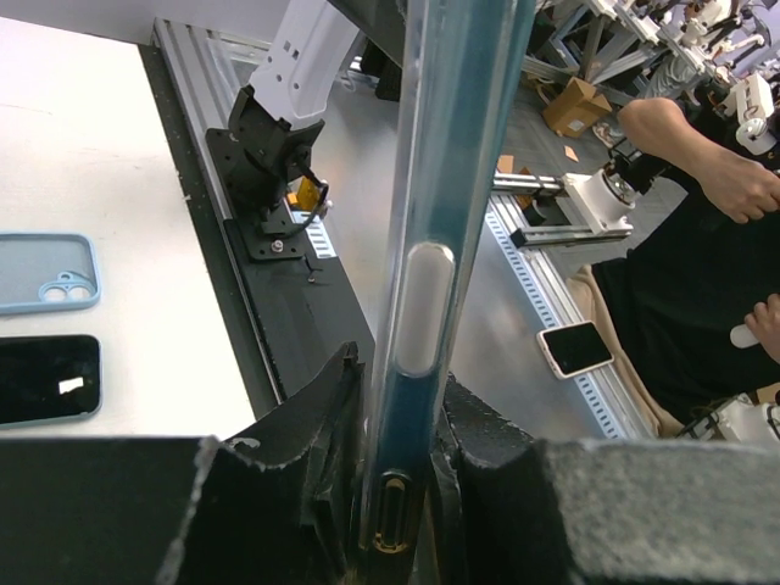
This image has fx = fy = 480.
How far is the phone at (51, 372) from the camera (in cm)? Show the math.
True size: about 6.7 cm
Opposite edges: (51, 335), (51, 422)
Size in the image = 422 - 335 = 87 px
Depth = focal length * true size / size in the image = 480 * 6.7 / 87 = 37.0 cm
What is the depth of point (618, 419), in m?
0.749
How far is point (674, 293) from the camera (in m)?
0.841
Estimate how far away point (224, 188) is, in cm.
53.5
